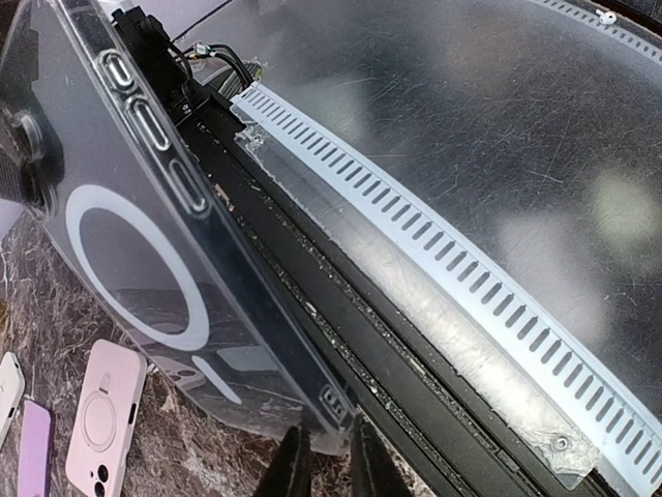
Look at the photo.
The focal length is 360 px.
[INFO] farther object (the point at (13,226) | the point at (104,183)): The point at (13,226).
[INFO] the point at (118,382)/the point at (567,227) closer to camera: The point at (567,227).
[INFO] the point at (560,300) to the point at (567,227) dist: 5.4 cm.
